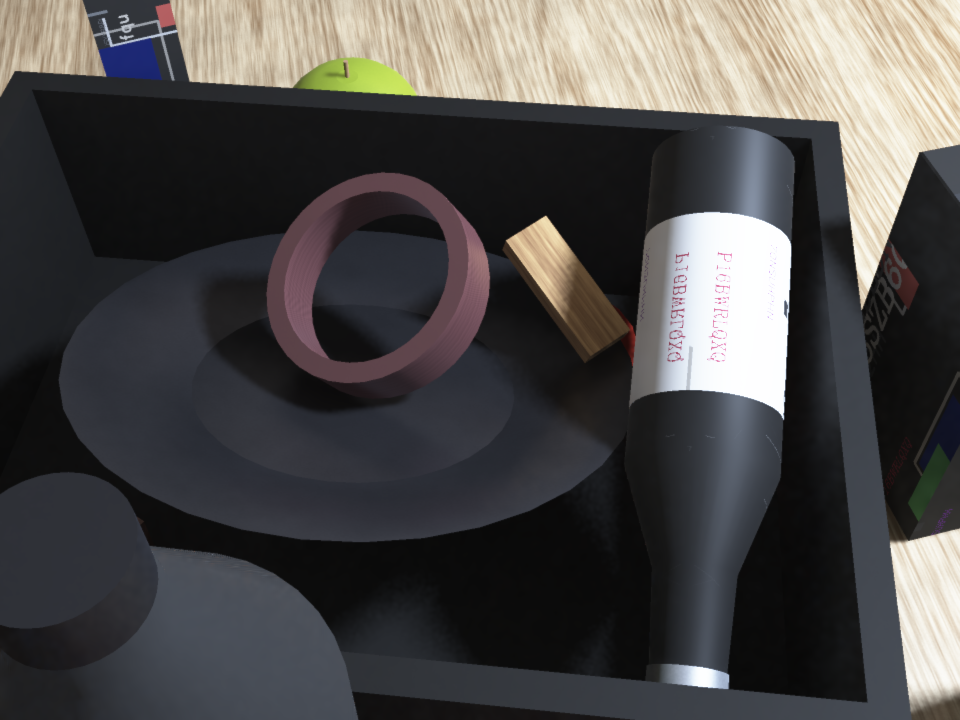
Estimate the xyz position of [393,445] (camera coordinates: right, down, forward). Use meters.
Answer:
(-0.035, 0.034, 0.480)

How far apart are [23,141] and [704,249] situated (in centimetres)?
33.2

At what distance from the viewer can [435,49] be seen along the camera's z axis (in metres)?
0.791

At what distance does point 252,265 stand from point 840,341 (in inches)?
10.91

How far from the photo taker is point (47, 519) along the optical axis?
204mm

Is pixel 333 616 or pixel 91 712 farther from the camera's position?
pixel 333 616

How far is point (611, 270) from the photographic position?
63.3 centimetres

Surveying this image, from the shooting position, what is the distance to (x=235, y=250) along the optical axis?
583 mm

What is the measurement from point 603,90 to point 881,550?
42.6cm

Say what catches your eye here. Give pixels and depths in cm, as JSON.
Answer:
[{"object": "block", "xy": [565, 289], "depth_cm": 52.2}, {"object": "bottle", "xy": [708, 383], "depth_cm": 44.5}]

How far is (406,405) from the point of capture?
50.4 centimetres

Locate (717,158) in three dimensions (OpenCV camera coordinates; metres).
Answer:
(0.096, -0.081, 0.480)

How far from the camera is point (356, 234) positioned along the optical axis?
1.987 feet

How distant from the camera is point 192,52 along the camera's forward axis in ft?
2.597

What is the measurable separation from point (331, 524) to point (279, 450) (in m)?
0.064

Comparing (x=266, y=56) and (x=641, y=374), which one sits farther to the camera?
(x=266, y=56)

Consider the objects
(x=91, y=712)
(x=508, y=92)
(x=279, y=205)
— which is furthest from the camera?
(x=508, y=92)

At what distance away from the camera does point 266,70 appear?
30.66 inches
